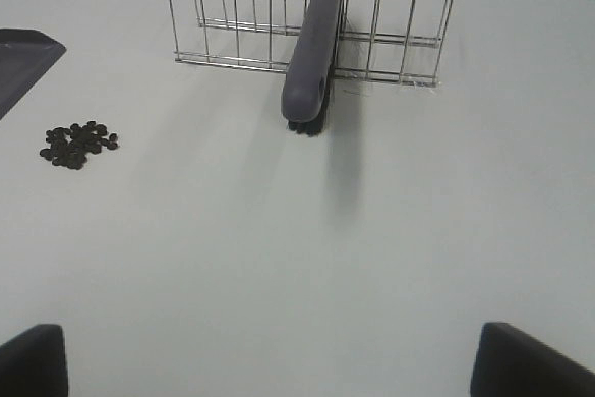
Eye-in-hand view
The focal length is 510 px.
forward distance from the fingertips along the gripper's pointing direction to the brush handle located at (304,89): 9.8 inches
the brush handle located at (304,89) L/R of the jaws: right
